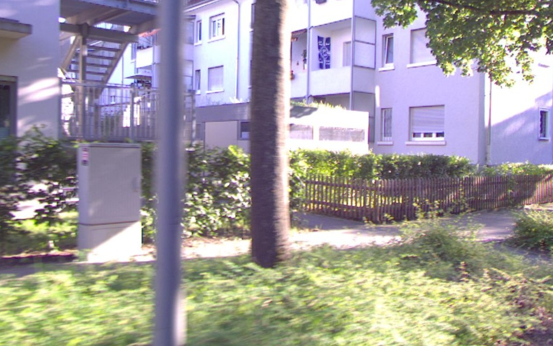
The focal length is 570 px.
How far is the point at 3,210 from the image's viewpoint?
33.0 feet

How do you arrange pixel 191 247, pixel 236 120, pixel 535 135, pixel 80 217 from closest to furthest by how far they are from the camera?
pixel 80 217
pixel 191 247
pixel 236 120
pixel 535 135

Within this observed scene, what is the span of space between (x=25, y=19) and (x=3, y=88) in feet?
5.11

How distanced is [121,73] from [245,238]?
3808 cm

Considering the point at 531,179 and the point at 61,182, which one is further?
the point at 531,179

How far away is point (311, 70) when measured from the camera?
25995 millimetres

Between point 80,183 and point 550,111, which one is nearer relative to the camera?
point 80,183

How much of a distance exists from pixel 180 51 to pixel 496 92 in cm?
2137

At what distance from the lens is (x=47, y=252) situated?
7.14m

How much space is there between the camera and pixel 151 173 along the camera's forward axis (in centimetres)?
833

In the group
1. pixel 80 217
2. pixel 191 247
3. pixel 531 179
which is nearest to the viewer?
pixel 80 217

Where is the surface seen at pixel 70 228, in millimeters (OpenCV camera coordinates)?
(-2753, 716, 7482)

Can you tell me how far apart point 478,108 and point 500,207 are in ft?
25.1

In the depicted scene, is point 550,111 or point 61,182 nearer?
point 61,182

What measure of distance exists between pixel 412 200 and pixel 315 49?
15.2 meters

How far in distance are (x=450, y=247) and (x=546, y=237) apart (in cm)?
372

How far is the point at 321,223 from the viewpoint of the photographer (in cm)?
1080

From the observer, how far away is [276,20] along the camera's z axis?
4.36m

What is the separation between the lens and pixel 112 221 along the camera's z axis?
7.14m

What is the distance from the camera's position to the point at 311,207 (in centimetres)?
1275

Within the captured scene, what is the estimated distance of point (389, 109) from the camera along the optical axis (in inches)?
973

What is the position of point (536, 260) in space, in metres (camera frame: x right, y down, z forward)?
(3.55, 1.15, 8.08)

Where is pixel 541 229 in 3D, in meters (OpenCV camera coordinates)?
(4.22, 0.86, 9.40)
